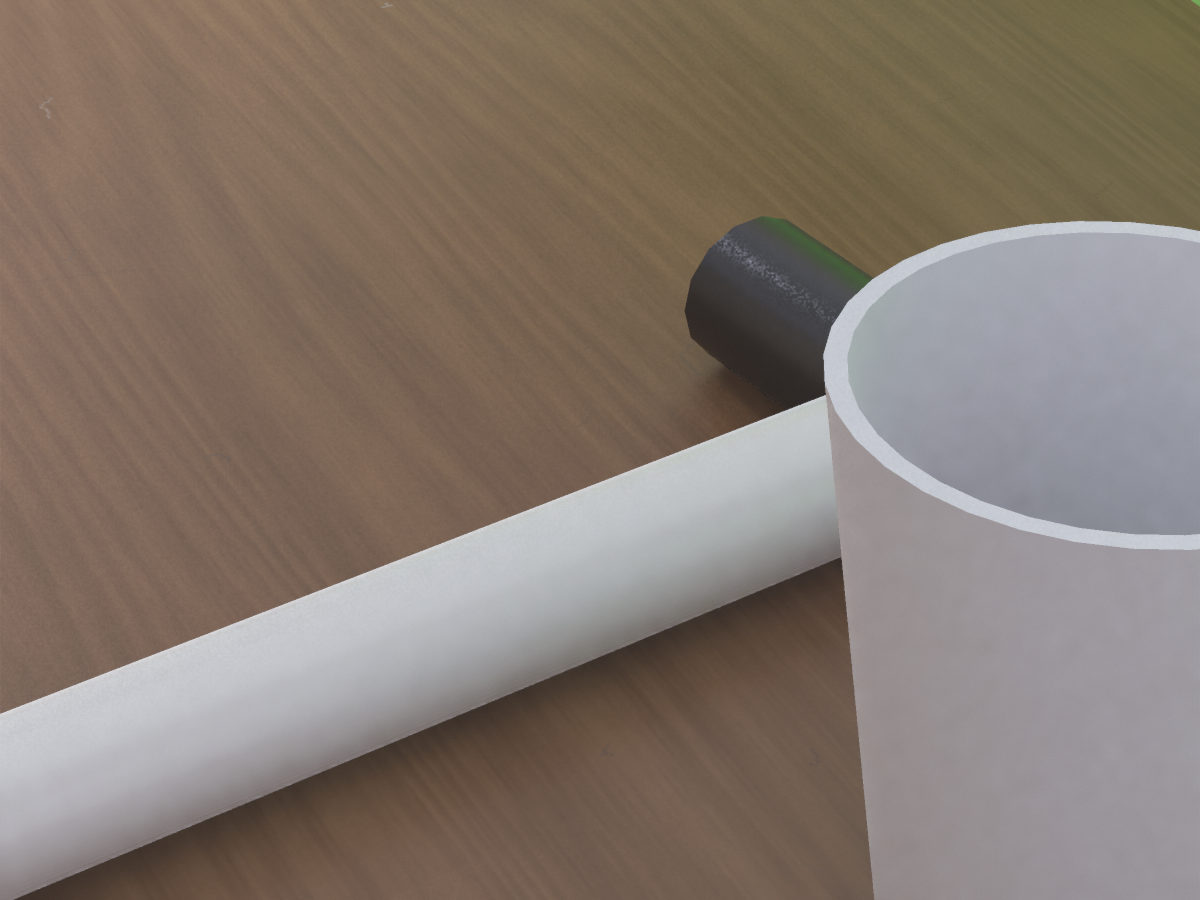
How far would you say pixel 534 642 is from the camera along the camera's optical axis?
0.55 meters

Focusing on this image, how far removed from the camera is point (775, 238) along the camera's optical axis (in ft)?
2.07

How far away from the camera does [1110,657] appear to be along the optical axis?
0.44m

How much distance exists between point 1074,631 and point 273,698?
13.6 centimetres

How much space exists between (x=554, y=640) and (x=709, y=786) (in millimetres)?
32

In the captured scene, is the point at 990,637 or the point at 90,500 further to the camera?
the point at 90,500

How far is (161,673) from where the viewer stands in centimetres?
52.8

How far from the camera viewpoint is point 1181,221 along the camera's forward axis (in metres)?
0.69

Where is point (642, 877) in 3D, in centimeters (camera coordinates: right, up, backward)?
(0.6, -6.1, -53.0)

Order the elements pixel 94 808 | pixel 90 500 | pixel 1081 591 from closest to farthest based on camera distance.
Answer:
pixel 1081 591
pixel 94 808
pixel 90 500

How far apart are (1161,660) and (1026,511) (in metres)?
0.07

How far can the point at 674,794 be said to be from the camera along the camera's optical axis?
0.55 metres

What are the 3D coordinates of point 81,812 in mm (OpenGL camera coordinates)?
(-72, -50, -514)

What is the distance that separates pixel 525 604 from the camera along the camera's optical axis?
0.55 meters

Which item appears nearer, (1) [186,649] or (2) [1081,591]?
(2) [1081,591]

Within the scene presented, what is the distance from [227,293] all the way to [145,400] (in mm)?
37

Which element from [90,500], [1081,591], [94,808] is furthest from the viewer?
[90,500]

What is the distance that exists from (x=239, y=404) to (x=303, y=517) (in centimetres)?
3.7

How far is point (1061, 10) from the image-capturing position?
2.498 ft

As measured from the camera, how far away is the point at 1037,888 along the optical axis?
0.47 meters

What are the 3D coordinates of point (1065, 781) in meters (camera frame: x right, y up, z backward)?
(0.058, -0.041, -0.458)

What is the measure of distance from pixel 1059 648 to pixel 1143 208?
0.860 ft
